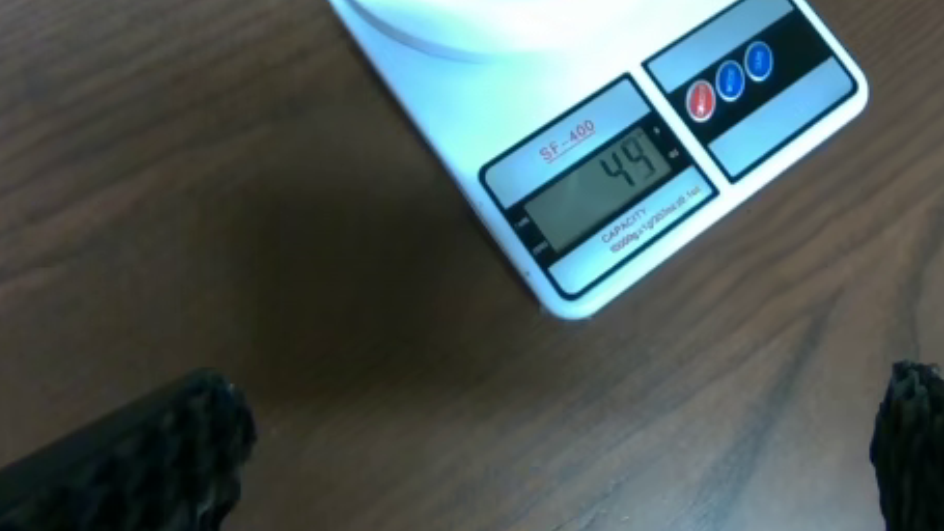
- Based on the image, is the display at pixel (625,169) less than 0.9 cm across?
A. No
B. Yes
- A.
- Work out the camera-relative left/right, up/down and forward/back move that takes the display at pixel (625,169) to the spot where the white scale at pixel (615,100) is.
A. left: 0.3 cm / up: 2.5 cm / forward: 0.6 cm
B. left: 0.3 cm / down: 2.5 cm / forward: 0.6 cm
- A.
